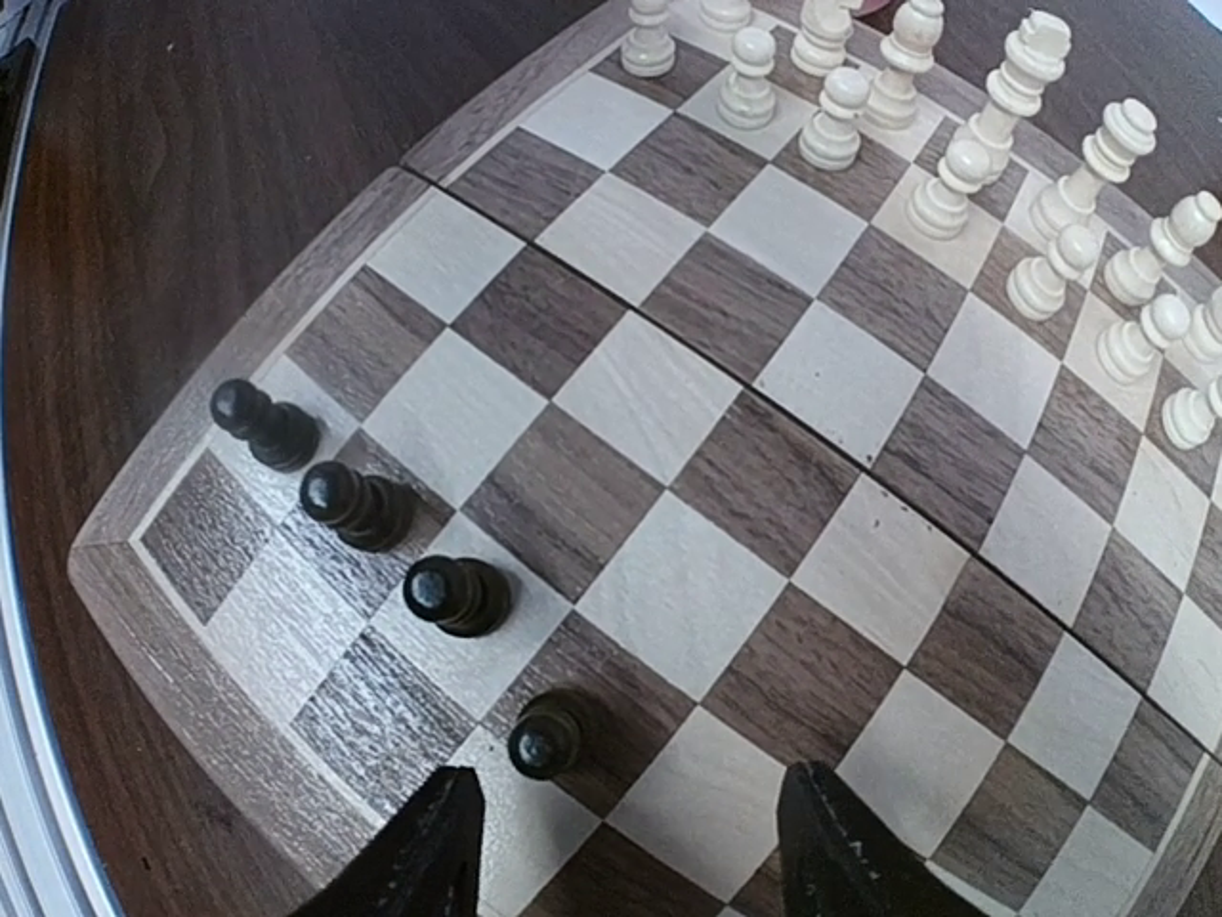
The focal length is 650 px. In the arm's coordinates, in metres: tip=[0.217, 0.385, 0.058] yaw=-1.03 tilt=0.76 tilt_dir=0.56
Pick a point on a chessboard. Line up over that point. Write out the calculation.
Chessboard: pixel (650, 409)
Where the gripper would land: (633, 778)
Offset right in the picture ≈ 0.004 m
Offset up in the picture ≈ 0.073 m
Picture right, in the arm's axes = (cos(yaw), sin(yaw)) = (cos(-1.03), sin(-1.03)) = (0.515, -0.857)
Picture up, in the arm's axes = (-sin(yaw), cos(yaw)) = (0.857, 0.515)
Move = offset right * picture right + offset up * picture up = 0.004 * (0.515, -0.857) + 0.073 * (0.857, 0.515) = (0.065, 0.034) m
New position = tip + move = (0.217, 0.385) + (0.065, 0.034) = (0.282, 0.419) m
Length of the move = sqrt(0.065^2 + 0.034^2) = 0.073 m
Lined up before the move (within 0.02 m)? 0.073 >= 0.02, so no
